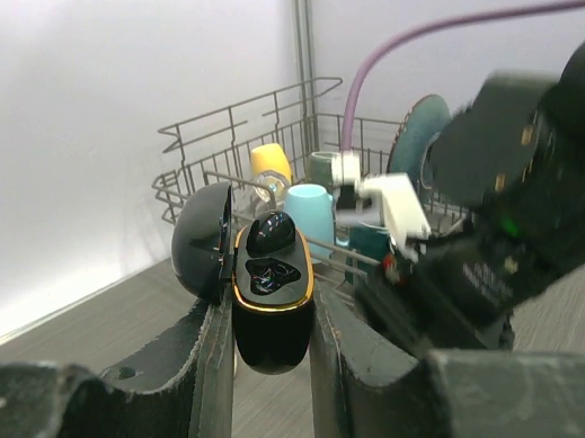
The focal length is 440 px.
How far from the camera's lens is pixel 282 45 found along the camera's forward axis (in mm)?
960

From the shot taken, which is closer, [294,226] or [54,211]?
[294,226]

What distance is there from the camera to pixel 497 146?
20.0 centimetres

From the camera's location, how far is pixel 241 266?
125 millimetres

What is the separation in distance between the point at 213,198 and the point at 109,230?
0.70 metres

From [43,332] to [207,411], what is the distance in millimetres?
679

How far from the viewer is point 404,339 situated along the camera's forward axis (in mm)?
261

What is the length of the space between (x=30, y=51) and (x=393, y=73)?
0.63 m

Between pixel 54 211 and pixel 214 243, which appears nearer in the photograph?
pixel 214 243

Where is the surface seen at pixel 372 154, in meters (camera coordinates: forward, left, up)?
(0.972, -0.173, 0.139)

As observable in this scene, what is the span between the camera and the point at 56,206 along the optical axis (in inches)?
26.95

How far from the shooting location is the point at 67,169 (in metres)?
0.68

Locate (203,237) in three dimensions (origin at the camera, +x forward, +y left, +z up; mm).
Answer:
(114, 23, -5)

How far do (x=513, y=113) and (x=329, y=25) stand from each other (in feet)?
2.75

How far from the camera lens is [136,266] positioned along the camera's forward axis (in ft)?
2.67

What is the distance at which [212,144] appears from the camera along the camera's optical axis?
2.858 ft

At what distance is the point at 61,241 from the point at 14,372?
75.7cm

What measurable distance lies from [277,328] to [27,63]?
0.66 metres

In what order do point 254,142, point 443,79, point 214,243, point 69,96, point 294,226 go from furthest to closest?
point 254,142, point 443,79, point 69,96, point 294,226, point 214,243

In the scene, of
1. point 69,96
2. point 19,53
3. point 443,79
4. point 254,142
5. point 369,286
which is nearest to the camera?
point 369,286

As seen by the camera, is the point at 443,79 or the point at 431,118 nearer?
the point at 431,118

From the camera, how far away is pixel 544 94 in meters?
0.19

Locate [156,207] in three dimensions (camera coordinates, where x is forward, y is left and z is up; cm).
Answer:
(81.9, 25.4, 2.1)
